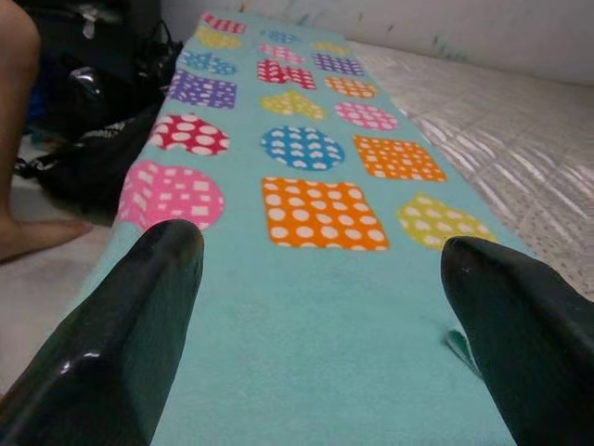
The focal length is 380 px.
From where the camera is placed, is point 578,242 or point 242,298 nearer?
point 242,298

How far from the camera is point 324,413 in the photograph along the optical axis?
0.26m

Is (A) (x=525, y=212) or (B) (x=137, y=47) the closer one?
(A) (x=525, y=212)

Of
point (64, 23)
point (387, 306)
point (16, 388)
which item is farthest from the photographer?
point (64, 23)

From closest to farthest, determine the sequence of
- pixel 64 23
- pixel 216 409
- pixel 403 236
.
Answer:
1. pixel 216 409
2. pixel 403 236
3. pixel 64 23

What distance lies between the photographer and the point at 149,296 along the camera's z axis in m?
0.07

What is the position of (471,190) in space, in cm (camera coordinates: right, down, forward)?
(26.9, -4.9, 59.5)

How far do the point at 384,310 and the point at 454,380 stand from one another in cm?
8.1

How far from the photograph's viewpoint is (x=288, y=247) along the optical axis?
399 mm

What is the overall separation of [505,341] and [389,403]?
0.762 ft

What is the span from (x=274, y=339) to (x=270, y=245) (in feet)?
0.38

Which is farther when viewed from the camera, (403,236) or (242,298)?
(403,236)

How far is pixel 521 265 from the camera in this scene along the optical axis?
0.08 meters

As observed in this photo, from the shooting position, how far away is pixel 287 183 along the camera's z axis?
503mm

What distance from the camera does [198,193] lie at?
445 millimetres

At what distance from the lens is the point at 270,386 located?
270 millimetres

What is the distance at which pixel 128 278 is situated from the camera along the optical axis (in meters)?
0.07

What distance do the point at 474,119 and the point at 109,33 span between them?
96.8cm

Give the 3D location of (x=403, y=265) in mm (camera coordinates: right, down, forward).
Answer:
(111, 47, 411)

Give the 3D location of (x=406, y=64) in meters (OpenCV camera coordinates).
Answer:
(0.353, -0.530, 1.264)

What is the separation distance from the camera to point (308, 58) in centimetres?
102.7

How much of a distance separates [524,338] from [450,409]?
25.3 cm

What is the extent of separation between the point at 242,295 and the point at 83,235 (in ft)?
2.50
